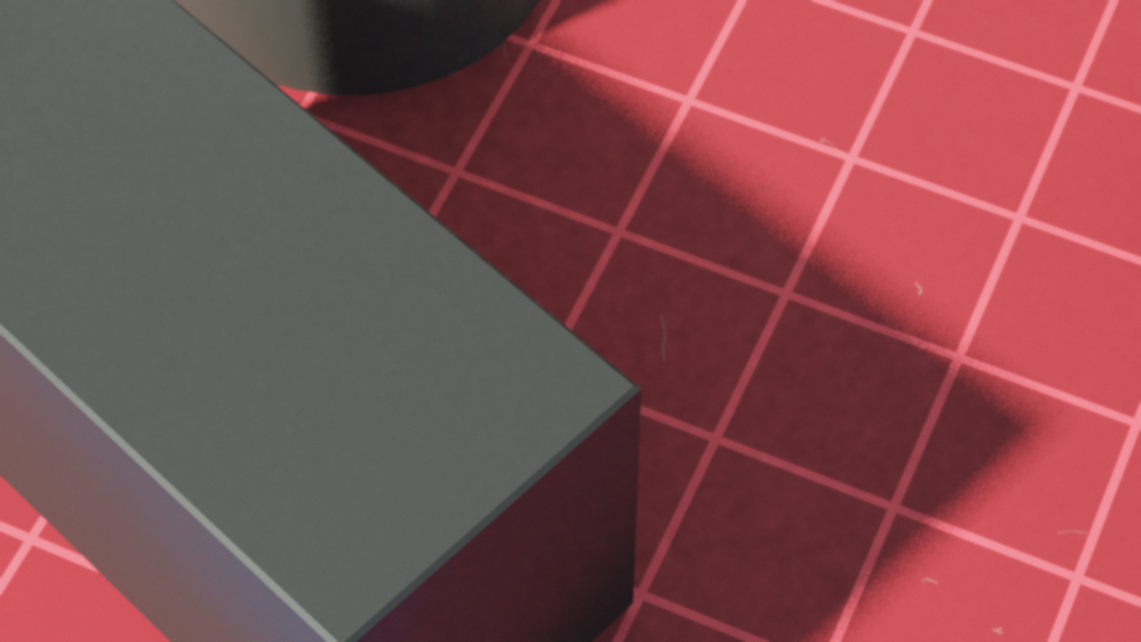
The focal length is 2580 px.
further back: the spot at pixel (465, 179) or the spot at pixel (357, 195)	the spot at pixel (465, 179)
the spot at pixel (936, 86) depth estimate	47 cm
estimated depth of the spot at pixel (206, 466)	35 cm
